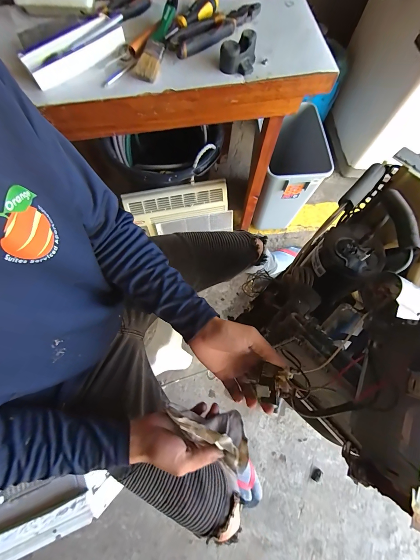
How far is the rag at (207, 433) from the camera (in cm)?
39.8
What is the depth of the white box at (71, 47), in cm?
47.5
